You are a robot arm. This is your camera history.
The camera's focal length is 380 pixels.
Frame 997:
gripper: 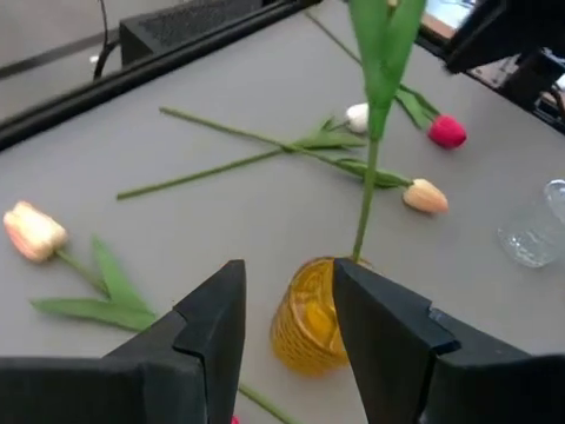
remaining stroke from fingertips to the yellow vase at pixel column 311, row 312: 11.3 cm
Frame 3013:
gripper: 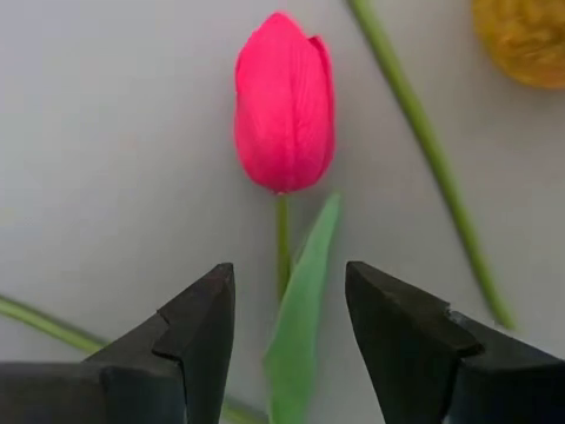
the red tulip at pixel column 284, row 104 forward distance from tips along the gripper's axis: 0.9 cm
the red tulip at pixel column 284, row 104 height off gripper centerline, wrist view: Up by 4.9 cm
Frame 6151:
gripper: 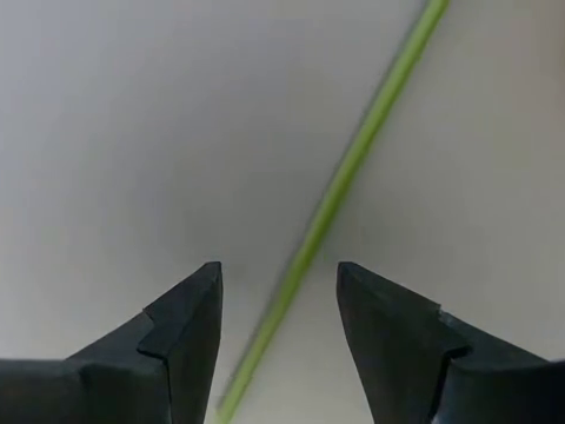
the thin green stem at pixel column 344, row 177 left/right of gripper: Right
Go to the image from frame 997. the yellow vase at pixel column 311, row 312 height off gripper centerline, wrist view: Down by 8.7 cm
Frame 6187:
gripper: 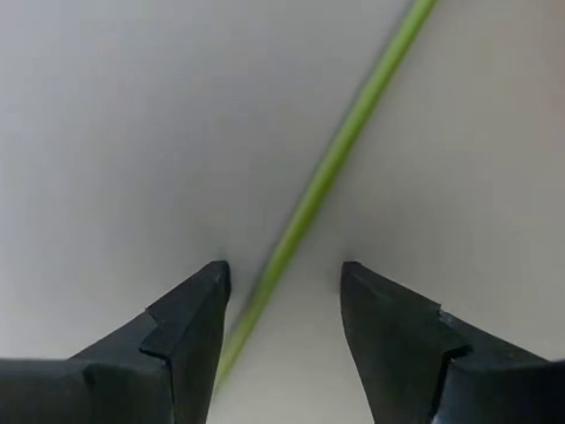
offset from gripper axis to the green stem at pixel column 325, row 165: Right by 0.9 cm, then up by 3.4 cm
